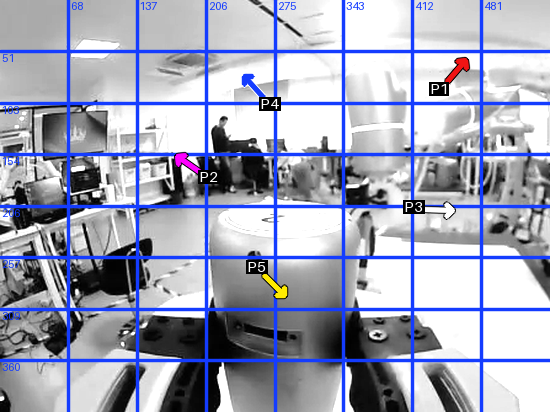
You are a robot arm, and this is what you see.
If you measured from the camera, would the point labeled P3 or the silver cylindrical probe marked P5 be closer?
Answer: The silver cylindrical probe marked P5.
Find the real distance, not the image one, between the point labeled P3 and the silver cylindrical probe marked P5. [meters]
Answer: 3.84 m.
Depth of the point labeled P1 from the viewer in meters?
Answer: 3.15 m.
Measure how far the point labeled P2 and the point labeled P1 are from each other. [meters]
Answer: 5.95 m.
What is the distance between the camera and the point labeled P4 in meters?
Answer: 4.85 m.
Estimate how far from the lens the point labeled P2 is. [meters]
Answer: 5.10 m.
